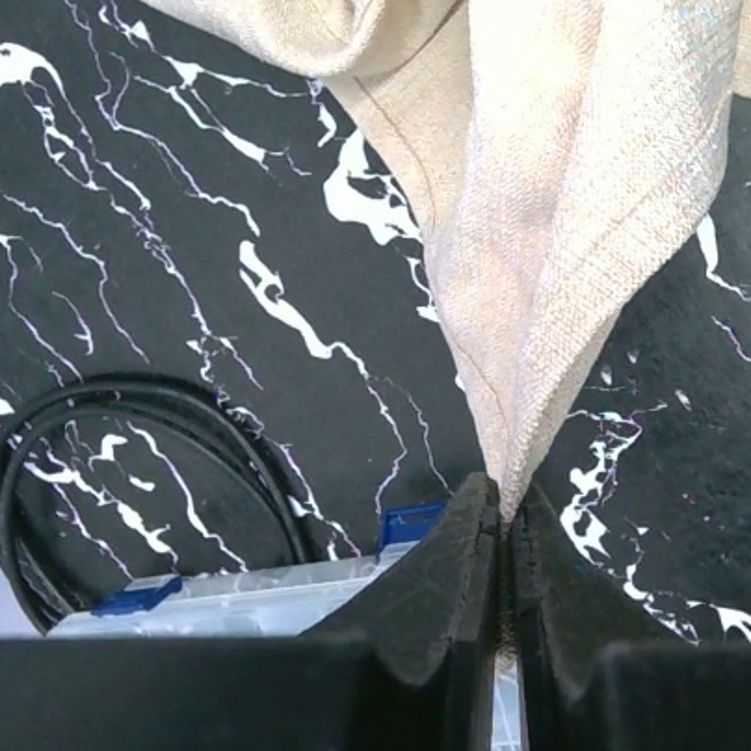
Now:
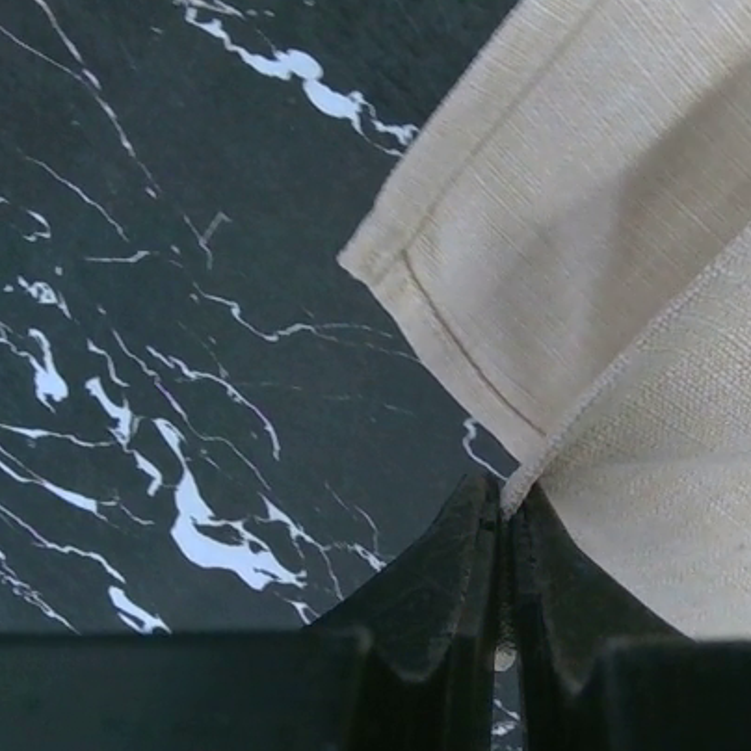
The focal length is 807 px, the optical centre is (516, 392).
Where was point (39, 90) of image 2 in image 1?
out of view
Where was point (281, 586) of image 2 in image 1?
[405, 241]
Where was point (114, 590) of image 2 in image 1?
[246, 244]
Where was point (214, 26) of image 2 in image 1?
out of view
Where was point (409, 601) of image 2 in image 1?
on the gripper
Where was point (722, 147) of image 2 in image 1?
out of view
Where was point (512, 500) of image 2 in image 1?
on the gripper
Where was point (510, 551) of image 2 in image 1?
on the gripper
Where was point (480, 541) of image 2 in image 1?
on the gripper
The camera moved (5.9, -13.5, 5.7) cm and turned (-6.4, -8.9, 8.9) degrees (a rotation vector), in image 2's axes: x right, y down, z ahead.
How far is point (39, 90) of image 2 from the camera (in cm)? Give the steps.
In image 1: out of view, so can't triangulate
Depth ≈ 16.4 cm
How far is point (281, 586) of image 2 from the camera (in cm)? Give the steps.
In image 1: (405, 241)
Lens distortion: small
Corrected for the turn = (405, 241) rotated by (6.4, 8.9, -8.9) degrees = (500, 158)
Shift in y = 158 − 586 = -428 px
Pixels from centre = 158 − 392 = -234 px
Depth = (focal length × move down − pixels from centre × move ahead) / shift = (807 × (-13.5) − (-234) × 5.7) / (-428) = (-10894.5 − (-1333.8)) / (-428) = -9560.7 / (-428) = 22.3 cm
